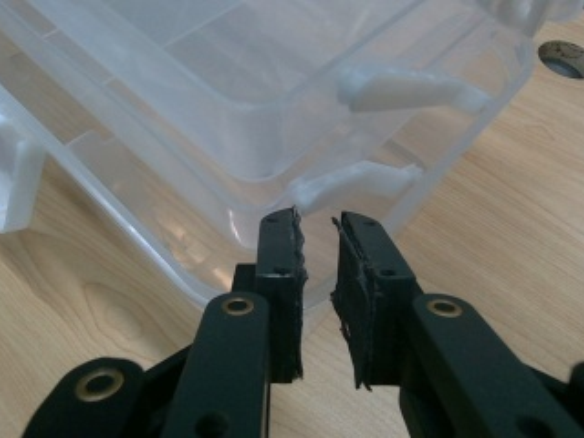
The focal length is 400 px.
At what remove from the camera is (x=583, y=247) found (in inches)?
9.64

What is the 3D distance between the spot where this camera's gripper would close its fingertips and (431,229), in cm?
15.4

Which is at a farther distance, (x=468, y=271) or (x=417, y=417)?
(x=468, y=271)

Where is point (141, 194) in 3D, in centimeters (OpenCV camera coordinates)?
(-9.3, -1.5, 24.2)

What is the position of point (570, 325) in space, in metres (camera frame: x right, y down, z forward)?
(0.152, 0.058, 0.219)

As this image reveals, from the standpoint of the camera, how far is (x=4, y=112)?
0.13m

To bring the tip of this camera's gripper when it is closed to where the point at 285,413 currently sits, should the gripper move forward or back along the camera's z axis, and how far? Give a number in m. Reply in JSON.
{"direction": "forward", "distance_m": 0.074}

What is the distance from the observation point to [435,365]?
0.06m

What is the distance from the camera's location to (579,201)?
26.2 cm

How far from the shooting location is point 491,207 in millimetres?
256

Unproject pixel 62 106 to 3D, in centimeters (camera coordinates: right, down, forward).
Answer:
(-16.2, -7.9, 27.4)

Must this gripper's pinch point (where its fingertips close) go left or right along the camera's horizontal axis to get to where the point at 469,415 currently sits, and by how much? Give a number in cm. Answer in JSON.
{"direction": "right", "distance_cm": 1.6}

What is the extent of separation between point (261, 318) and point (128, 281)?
171 millimetres

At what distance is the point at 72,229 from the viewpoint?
0.745 feet

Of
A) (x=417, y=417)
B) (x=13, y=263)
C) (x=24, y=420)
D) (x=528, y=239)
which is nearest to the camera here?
(x=417, y=417)

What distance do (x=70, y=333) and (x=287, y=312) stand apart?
0.558 feet

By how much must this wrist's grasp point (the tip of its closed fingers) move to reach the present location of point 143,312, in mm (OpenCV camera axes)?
(-84, 43, 93)

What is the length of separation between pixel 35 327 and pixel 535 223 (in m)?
0.29

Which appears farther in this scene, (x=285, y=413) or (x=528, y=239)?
(x=528, y=239)

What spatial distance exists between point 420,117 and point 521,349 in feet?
0.50

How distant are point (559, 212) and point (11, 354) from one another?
32.4cm

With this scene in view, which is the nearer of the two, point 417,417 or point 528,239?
point 417,417

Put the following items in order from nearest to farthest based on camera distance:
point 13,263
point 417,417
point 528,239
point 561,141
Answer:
point 417,417 → point 13,263 → point 528,239 → point 561,141

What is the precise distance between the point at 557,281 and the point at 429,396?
0.21 metres

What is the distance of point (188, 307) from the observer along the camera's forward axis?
0.21m

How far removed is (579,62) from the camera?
0.34 m

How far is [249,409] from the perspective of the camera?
0.158ft
